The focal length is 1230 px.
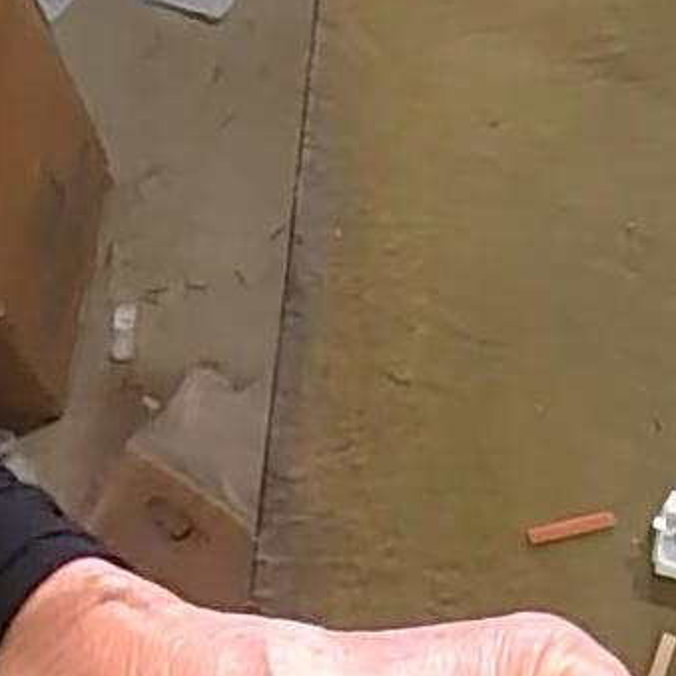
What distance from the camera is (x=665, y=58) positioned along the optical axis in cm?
37.4

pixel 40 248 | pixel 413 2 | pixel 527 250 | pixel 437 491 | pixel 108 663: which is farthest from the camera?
pixel 40 248

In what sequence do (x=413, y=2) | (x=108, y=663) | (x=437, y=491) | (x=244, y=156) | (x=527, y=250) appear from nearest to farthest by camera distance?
(x=108, y=663) < (x=437, y=491) < (x=527, y=250) < (x=413, y=2) < (x=244, y=156)

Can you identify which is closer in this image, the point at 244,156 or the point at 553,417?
the point at 553,417

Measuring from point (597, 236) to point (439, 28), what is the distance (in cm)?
8.3

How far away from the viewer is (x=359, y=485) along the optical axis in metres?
0.307

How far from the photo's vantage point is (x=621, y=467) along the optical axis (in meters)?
0.305

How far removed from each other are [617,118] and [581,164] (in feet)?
0.070

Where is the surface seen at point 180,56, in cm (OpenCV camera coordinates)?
(-15.7, -28.3, 130.3)

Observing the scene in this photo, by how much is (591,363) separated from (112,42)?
105.3cm

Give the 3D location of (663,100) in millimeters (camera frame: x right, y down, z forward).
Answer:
(96, -70, 365)

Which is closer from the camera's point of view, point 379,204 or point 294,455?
point 294,455

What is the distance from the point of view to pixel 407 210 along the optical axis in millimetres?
347

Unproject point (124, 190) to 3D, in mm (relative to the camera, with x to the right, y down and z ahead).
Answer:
(-201, -139, 1218)

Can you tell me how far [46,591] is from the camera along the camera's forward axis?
0.233 meters

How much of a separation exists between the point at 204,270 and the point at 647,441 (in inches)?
35.69

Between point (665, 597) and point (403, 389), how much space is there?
0.278 ft

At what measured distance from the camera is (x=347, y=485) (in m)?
0.307

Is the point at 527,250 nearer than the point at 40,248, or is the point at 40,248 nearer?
the point at 527,250

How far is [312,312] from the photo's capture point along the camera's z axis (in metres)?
0.332

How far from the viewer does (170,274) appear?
118.5 cm

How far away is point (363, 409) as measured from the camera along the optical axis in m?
0.316

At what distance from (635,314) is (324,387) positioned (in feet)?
0.283
